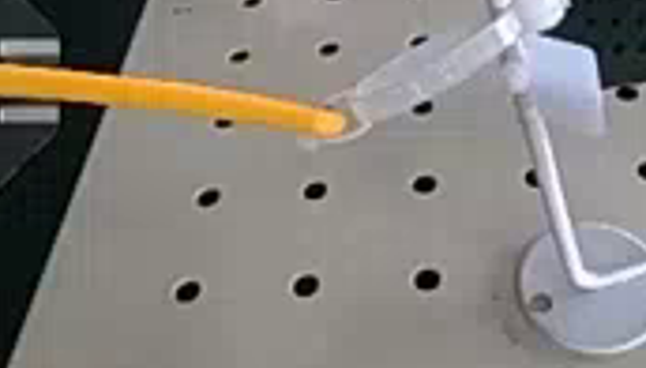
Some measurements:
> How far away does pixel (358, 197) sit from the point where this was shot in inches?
8.5
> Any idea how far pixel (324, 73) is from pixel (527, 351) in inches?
4.2
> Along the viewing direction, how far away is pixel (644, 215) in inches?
7.8
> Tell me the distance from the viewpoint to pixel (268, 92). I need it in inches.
9.8
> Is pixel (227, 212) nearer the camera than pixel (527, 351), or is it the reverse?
pixel (527, 351)
